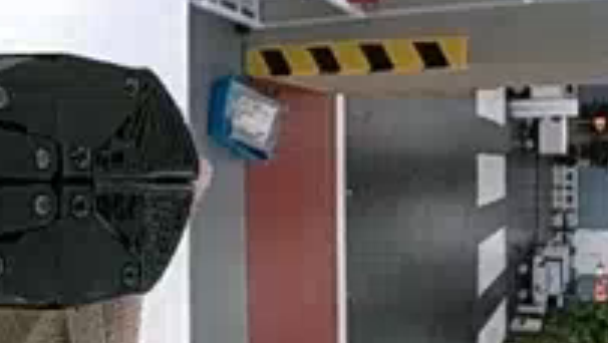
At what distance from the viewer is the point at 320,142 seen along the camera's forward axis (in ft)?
9.905

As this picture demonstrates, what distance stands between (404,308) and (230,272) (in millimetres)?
2159

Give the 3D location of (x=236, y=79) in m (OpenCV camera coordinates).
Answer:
(-0.224, -0.319, 2.346)

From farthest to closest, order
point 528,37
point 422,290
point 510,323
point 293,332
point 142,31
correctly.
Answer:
1. point 510,323
2. point 422,290
3. point 293,332
4. point 528,37
5. point 142,31

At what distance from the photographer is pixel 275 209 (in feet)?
8.661

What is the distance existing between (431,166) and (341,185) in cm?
178.9

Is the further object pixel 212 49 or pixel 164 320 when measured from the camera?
pixel 212 49

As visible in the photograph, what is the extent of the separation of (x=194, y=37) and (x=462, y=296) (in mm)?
4354

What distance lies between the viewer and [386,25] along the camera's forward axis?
2.125m

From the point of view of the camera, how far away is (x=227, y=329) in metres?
2.322

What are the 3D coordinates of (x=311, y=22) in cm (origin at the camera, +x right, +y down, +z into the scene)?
(3.3, -49.6, 220.6)

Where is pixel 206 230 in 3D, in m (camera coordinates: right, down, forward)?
(-0.308, 0.192, 2.207)

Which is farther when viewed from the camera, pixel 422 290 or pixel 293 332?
pixel 422 290

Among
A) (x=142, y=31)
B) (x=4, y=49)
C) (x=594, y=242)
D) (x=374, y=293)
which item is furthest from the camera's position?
(x=594, y=242)

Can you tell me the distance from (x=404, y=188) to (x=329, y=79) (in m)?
1.927

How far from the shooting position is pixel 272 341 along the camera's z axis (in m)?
2.601

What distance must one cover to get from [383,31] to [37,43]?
66.83 inches

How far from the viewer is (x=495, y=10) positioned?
1.973m

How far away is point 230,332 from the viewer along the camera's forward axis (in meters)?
2.335

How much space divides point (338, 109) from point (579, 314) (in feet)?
22.696

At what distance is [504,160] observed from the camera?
8048mm

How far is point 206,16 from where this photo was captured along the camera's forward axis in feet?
7.187
